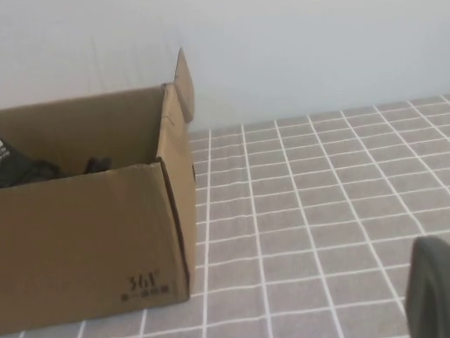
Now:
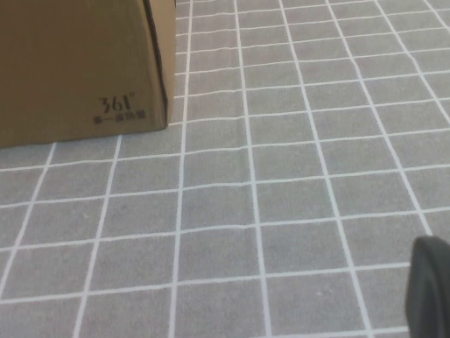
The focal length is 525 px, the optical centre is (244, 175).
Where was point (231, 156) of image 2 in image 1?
[251, 326]
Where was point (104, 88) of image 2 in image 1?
[132, 268]
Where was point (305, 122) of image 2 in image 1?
[319, 287]
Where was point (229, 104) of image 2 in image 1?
[247, 272]
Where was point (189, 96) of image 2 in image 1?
[209, 266]
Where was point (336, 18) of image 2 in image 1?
[341, 182]
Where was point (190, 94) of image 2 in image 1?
[210, 263]
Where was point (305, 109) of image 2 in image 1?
[318, 274]
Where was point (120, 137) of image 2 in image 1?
[145, 312]
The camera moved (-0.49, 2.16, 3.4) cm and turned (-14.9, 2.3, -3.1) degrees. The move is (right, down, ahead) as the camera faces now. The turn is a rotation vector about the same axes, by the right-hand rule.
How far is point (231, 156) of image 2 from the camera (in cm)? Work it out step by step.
Same point in image 1: (251, 326)
Lens distortion: small
Without the rotation = (251, 326) rotated by (14.9, -2.3, 3.1) degrees = (226, 185)
Parallax in y = 185 - 156 = 29 px
Pixels from centre = 185 - 175 = 10 px
Depth = (focal length * move down - pixels from centre * move ahead) / parallax = (525 * 2.16 - 10 * 3.4) / 29 = (1134 - 34) / 29 = 1100 / 29 = 37.9 cm
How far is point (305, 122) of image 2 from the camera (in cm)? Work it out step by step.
Same point in image 1: (319, 287)
Lens distortion: small
Without the rotation = (319, 287) rotated by (14.9, -2.3, 3.1) degrees = (294, 152)
Parallax in y = 152 - 122 = 30 px
Pixels from centre = 152 - 175 = -23 px
Depth = (focal length * move down - pixels from centre * move ahead) / parallax = (525 * 2.16 - (-23) * 3.4) / 30 = (1134 - (-78.2)) / 30 = 1212.2 / 30 = 40.4 cm
